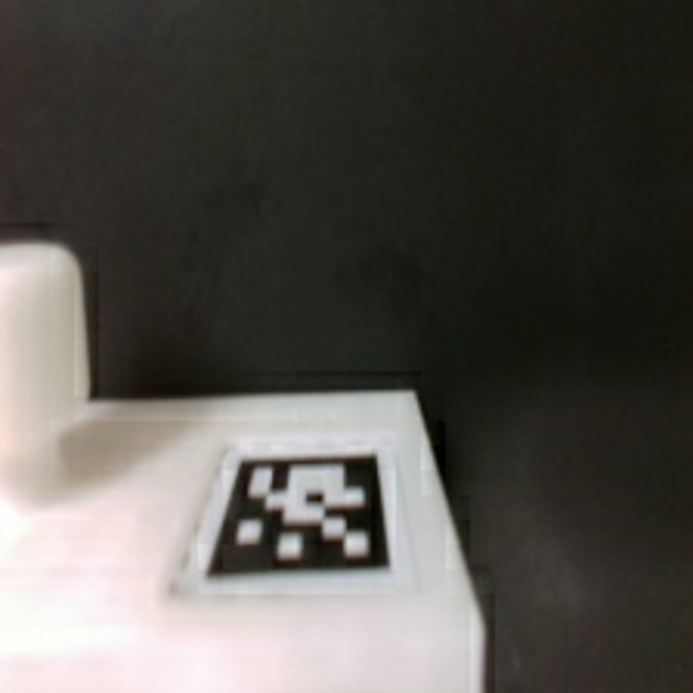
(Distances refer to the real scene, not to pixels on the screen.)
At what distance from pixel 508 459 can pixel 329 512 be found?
0.136 ft

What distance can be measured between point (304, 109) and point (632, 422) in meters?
0.07

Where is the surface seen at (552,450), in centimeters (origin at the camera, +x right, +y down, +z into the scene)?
(3.7, 1.1, 9.0)

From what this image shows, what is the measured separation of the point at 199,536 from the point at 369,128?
4.5cm

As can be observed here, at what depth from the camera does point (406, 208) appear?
0.08 m

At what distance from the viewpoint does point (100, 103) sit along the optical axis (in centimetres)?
8.0

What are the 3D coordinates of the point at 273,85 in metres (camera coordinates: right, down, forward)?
(-0.013, -0.023, 0.080)

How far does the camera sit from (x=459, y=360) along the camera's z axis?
0.286 ft

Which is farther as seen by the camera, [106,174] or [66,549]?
[106,174]

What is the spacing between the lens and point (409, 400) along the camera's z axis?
0.09 meters

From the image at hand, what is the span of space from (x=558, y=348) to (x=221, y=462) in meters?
0.06

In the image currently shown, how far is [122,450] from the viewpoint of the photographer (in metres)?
0.07

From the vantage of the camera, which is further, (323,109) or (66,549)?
(323,109)

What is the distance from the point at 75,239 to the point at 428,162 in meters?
0.06

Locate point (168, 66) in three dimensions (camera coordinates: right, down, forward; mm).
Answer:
(-29, -25, 79)

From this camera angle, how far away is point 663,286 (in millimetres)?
86

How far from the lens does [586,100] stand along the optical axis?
81 millimetres

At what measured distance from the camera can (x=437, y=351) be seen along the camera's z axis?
3.42 inches

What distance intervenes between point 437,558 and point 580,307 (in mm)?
44

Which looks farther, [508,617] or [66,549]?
[508,617]

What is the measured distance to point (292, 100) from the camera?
8.0 centimetres
